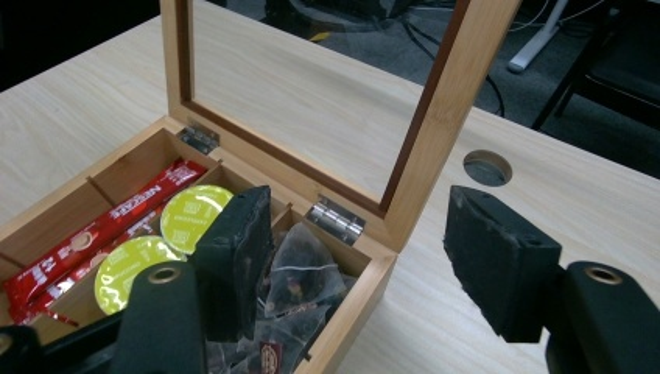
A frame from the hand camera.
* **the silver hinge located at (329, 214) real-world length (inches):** 1.5
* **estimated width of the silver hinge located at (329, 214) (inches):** 0.7
